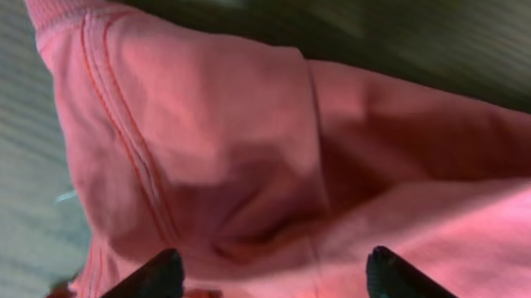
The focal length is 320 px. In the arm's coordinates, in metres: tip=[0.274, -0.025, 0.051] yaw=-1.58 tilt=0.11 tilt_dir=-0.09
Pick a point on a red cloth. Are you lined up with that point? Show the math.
Red cloth: at (265, 160)
Going straight down, the gripper lands at: (272, 191)
Gap right in the picture ≈ -0.003 m
Gap up in the picture ≈ 0.016 m
Picture right, in the arm's axes = (cos(yaw), sin(yaw)) = (cos(-1.58), sin(-1.58)) = (-0.009, -1.000)
Picture up, in the arm's axes = (-sin(yaw), cos(yaw)) = (1.000, -0.009)
Move = gap right * picture right + gap up * picture up = -0.003 * (-0.009, -1.000) + 0.016 * (1.000, -0.009) = (0.016, 0.003) m
New position = tip + move = (0.274, -0.025) + (0.016, 0.003) = (0.290, -0.022) m
Length of the move = sqrt(0.016^2 + 0.003^2) = 0.016 m
Lined up (within 0.02 m)? 0.016 < 0.02, so yes
